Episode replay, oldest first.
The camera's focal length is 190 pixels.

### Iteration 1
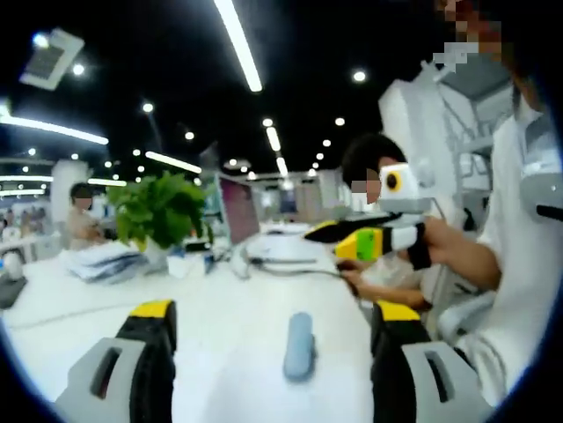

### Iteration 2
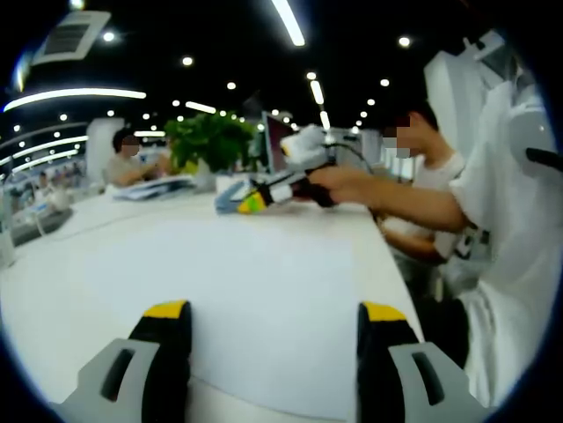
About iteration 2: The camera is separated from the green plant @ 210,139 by 48.7 cm.
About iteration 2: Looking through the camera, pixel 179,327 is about 7.0 cm away.
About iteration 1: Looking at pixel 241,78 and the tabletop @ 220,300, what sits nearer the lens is the tabletop @ 220,300.
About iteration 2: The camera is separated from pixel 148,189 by 50.9 cm.
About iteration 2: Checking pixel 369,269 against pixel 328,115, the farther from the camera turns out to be pixel 328,115.
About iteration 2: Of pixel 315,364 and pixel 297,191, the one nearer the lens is pixel 315,364.
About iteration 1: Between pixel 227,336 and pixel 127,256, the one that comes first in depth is pixel 227,336.
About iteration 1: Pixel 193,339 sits 18.1 cm from the camera.
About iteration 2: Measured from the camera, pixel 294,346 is 8.1 cm away.
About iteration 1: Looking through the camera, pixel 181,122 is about 328.3 cm away.
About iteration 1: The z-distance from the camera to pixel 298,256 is 53.9 cm.
